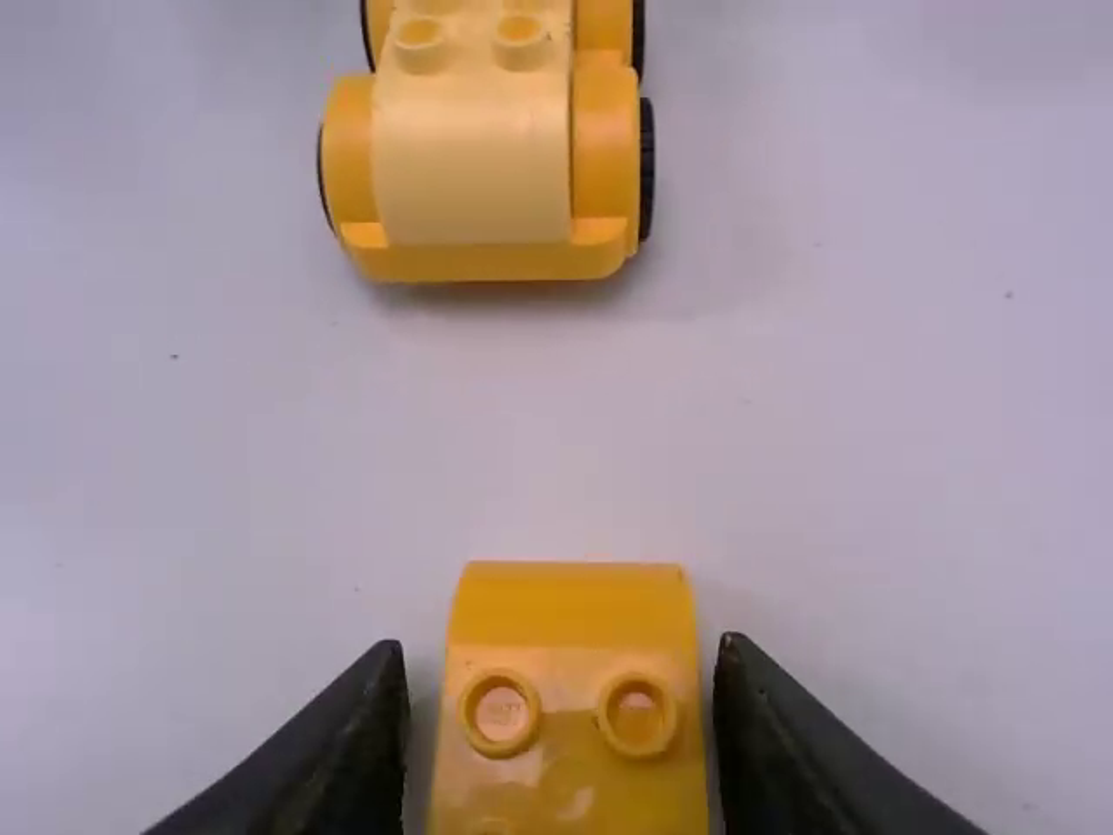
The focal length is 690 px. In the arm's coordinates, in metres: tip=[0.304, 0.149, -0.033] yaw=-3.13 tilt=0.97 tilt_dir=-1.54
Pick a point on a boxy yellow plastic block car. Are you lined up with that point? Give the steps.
Boxy yellow plastic block car: at (489, 157)
Going straight down, the gripper lands at: (563, 675)
Gap right in the image ~ -0.010 m
Gap up in the image ~ 0.075 m
Image right, in the arm's axes = (cos(yaw), sin(yaw)) = (cos(-3.13), sin(-3.13)) = (-1.000, -0.012)
Image up, in the arm's axes = (-sin(yaw), cos(yaw)) = (0.012, -1.000)
Move = gap right * image right + gap up * image up = -0.010 * (-1.000, -0.012) + 0.075 * (0.012, -1.000) = (0.011, -0.075) m
Goal = tip + move = (0.304, 0.149) + (0.011, -0.075) = (0.315, 0.074) m
Length of the move = sqrt(0.011**2 + (-0.075)**2) = 0.076 m
Lined up (within 0.02 m)? 0.076 >= 0.02, so no
